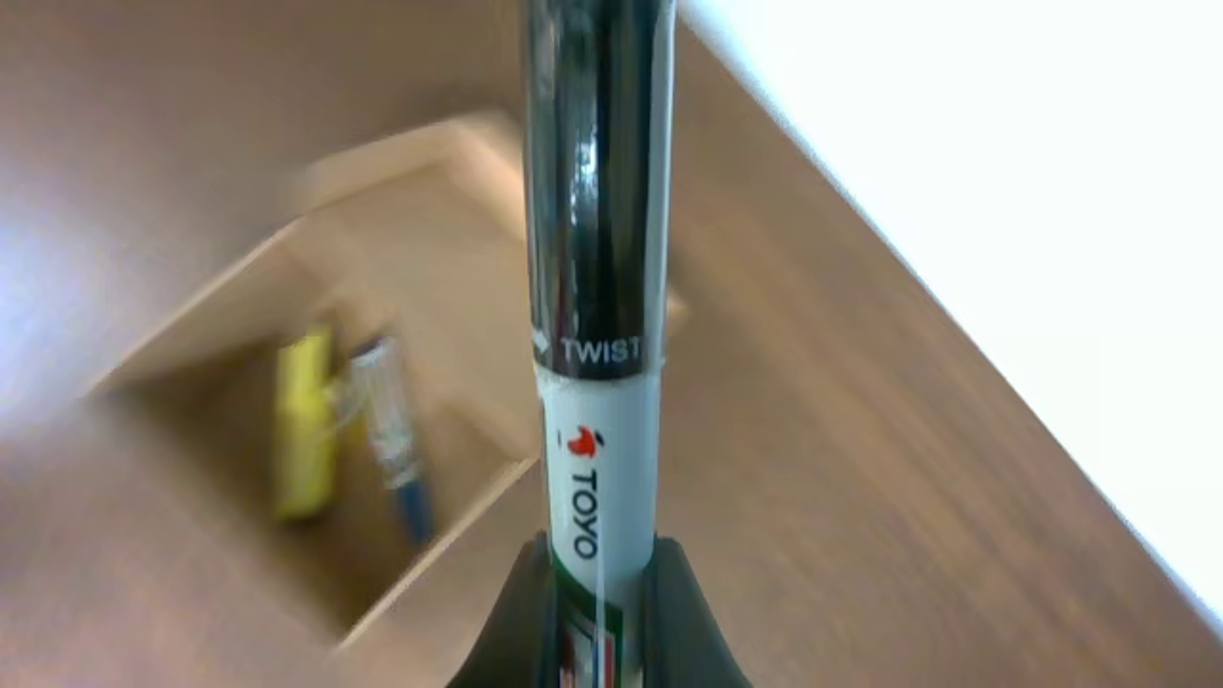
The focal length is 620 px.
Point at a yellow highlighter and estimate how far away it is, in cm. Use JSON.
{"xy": [302, 469], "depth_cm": 38.7}
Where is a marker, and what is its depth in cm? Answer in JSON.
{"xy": [600, 41], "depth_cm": 5.5}
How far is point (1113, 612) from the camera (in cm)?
47.4
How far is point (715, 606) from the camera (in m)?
0.43
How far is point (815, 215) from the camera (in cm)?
51.0
